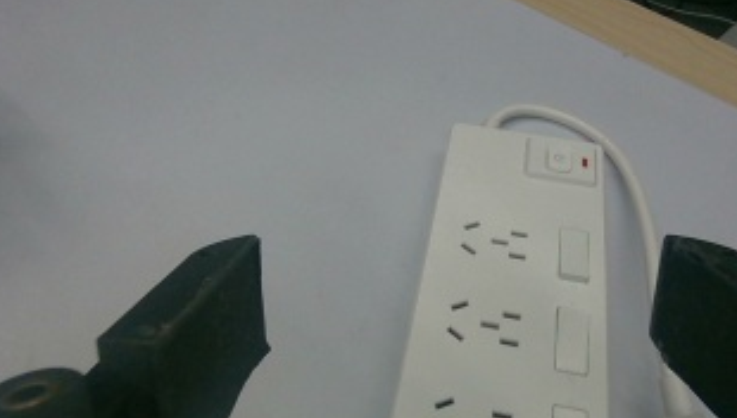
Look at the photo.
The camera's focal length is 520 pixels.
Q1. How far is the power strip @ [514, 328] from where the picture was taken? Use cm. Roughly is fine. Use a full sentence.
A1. Measured from the camera, the power strip @ [514, 328] is 22 centimeters away.

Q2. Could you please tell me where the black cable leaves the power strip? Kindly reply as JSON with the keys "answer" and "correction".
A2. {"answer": "It leaves from the end of the strip near the top of the photo.", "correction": "The cable is white, not black."}

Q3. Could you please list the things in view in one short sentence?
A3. A white power strip with its cable lies on a pale surface with a wood-coloured edge, between two dark gripper fingers.

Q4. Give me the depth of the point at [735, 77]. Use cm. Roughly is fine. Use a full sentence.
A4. Along the camera's viewing axis, the point at [735, 77] is 37 centimeters out.

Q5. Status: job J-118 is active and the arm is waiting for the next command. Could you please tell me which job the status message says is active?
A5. Job J-118.

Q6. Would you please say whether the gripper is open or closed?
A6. It is open.

